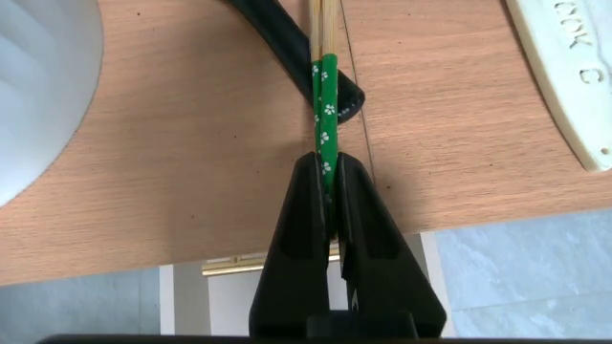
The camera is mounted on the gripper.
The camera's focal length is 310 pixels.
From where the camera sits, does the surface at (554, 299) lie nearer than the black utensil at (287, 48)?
no

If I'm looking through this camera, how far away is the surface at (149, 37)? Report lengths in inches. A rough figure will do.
~6 in

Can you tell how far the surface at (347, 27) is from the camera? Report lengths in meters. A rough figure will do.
~0.17 m

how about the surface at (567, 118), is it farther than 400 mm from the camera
no

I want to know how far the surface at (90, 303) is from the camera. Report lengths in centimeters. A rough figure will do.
~84 cm

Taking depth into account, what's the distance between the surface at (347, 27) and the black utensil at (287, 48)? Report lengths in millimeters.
~43 mm

